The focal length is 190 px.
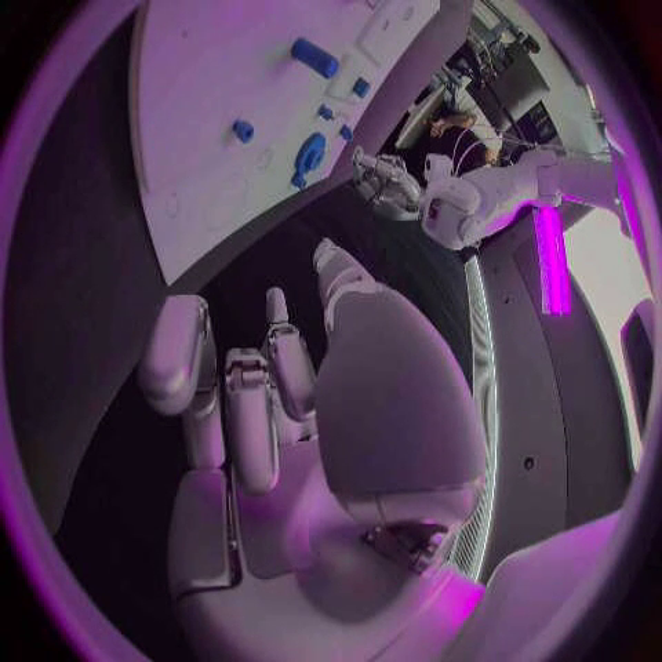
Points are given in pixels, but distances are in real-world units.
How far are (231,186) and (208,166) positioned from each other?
0.151ft

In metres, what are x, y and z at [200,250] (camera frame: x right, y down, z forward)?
(-0.152, -0.078, 0.188)

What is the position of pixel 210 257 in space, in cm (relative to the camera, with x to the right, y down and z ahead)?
(-17.0, -8.7, 23.5)

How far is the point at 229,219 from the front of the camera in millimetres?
203

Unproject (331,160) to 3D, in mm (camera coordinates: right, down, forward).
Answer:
(12, -295, 339)

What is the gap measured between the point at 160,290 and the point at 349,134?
0.351 m

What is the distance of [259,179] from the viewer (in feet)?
0.654

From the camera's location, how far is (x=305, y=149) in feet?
0.712

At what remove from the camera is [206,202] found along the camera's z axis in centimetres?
14.6

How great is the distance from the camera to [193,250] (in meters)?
0.176

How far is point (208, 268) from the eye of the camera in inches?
9.72

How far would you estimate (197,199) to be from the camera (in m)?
0.133

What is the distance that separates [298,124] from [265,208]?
12.0cm

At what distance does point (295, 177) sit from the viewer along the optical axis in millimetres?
262

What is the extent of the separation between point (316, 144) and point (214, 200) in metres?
0.164

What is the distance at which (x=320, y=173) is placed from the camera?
1.129ft
